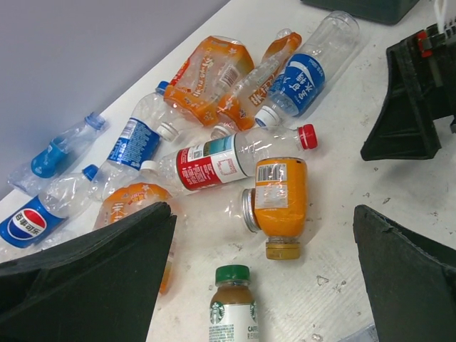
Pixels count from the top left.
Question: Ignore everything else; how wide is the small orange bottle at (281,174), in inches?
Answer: 2.3 inches.

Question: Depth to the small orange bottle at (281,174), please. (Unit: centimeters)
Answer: 34.6 centimeters.

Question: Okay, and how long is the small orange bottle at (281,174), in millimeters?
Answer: 114 millimeters.

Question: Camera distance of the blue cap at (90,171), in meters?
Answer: 0.515 meters.

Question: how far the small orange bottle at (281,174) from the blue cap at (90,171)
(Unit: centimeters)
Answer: 35.9 centimeters.

